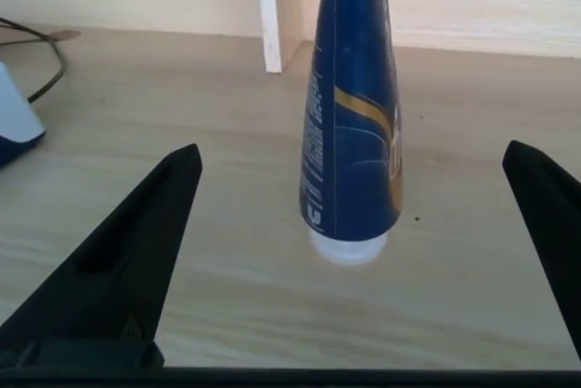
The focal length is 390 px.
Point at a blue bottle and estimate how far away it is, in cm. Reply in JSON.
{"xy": [349, 201], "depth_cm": 17.9}
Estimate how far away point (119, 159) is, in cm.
30.6
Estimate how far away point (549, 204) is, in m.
0.096
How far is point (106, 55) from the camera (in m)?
0.473
